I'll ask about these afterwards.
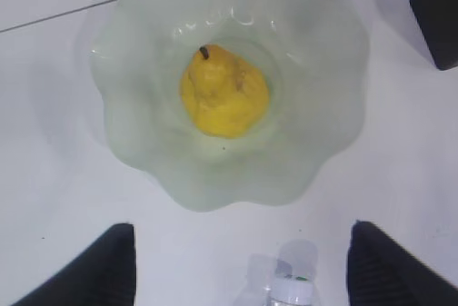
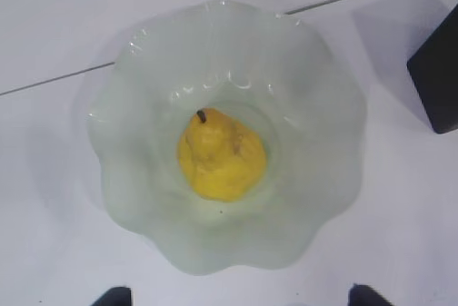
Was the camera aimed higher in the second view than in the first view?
yes
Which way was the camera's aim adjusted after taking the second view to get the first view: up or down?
down
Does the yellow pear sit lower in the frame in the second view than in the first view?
yes
